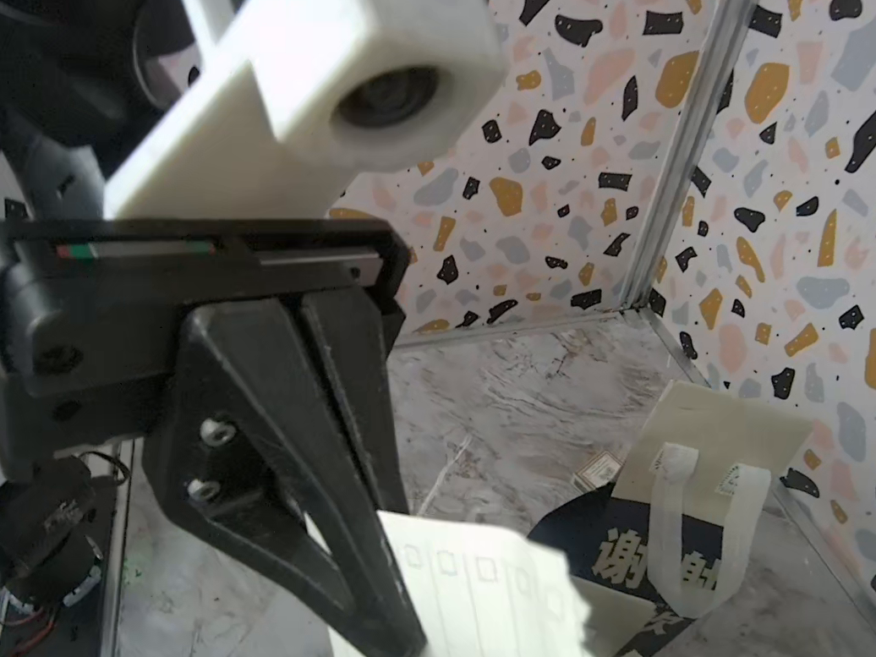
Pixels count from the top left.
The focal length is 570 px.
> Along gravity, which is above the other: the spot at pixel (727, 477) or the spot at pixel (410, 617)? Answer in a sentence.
It's the spot at pixel (410, 617).
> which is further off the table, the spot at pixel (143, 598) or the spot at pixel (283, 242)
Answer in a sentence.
The spot at pixel (283, 242) is higher.
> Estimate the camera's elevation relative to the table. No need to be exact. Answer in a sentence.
It's 20 in up.
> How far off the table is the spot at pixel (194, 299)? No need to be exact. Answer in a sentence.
Its height is 17 in.
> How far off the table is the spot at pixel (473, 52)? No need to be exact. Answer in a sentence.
It's 19 in up.
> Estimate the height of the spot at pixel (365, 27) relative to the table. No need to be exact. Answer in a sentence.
Its height is 20 in.
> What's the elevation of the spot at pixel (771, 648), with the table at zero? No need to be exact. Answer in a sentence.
It's 0 in up.
